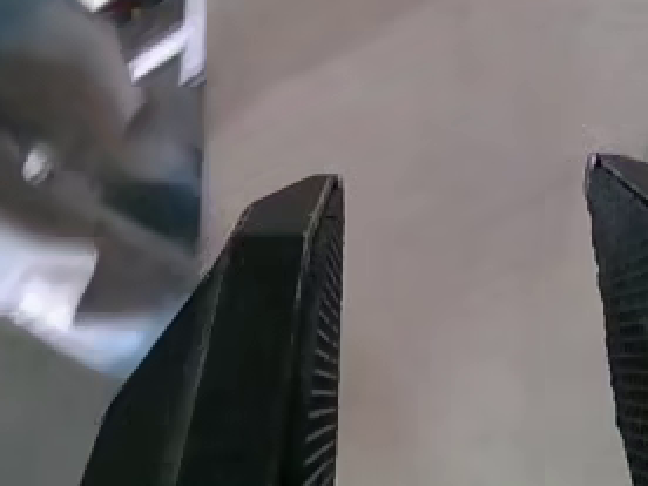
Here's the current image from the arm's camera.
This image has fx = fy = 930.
Which of these two is further from the camera: the surface at (224, 123), the surface at (590, 57)?
The surface at (224, 123)
Which of these two is further from the camera: the surface at (245, 351), the surface at (351, 127)?
The surface at (351, 127)
Which of these two is further from the camera: the surface at (273, 435), the surface at (252, 97)?
The surface at (252, 97)
Determine the distance from the surface at (252, 97) to the surface at (245, 351). [cm]
23 centimeters
Range to the surface at (264, 412) in cm?
7 centimeters
